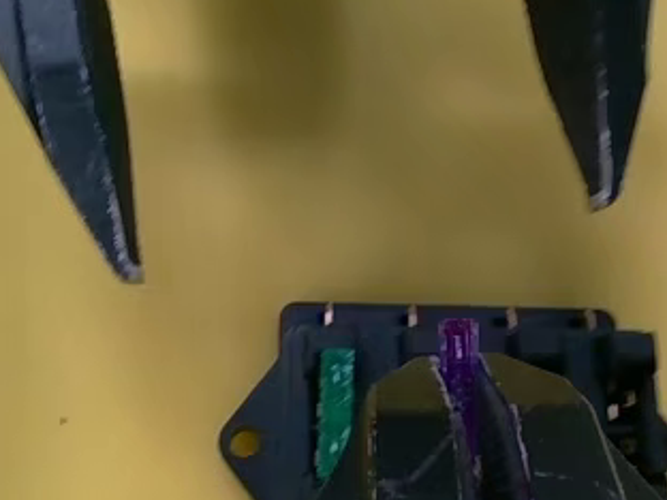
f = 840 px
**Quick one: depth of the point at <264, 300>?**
I'd estimate 16.0 centimetres.

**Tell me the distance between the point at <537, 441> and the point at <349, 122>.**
The distance is about 11.0 centimetres.

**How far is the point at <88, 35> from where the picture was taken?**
11.7 centimetres.

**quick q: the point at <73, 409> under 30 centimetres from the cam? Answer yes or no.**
yes

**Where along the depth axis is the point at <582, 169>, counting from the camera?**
Its depth is about 13.1 centimetres.

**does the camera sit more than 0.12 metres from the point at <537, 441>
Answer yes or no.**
no

